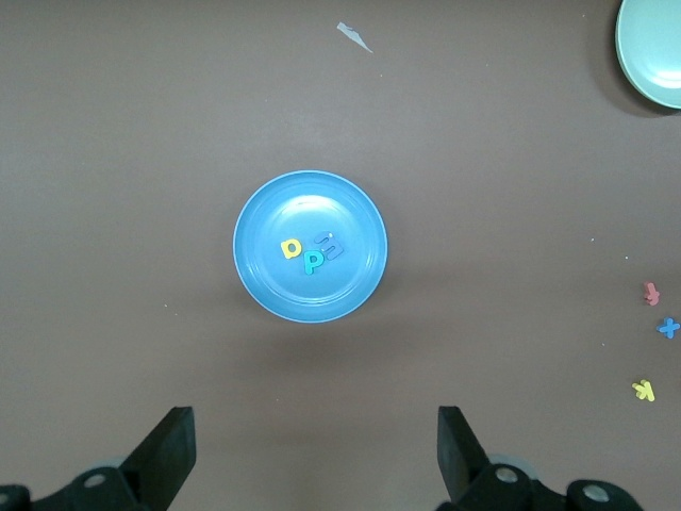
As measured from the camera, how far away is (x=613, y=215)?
22.18 inches

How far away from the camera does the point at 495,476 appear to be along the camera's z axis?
4.10 inches

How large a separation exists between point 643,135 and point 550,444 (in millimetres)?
456

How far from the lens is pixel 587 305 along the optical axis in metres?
0.581

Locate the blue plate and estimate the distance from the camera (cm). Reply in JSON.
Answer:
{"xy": [310, 202], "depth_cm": 54.0}

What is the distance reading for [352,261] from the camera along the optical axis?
1.809 feet

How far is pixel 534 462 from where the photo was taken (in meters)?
0.613

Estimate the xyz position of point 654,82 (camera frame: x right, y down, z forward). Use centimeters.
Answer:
(40.1, -22.9, 52.8)

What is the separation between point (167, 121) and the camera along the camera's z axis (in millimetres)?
527

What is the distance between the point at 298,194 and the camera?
537mm

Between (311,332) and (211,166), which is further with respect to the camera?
(311,332)

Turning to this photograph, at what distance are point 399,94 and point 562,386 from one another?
1.556ft

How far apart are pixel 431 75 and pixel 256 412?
1.699ft

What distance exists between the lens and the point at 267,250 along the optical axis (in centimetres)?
54.5

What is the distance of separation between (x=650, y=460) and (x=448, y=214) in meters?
0.491

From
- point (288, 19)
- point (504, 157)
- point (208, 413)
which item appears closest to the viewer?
point (288, 19)

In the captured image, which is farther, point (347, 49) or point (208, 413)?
point (208, 413)

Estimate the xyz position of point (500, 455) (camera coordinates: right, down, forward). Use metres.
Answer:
(0.233, 0.290, 0.609)
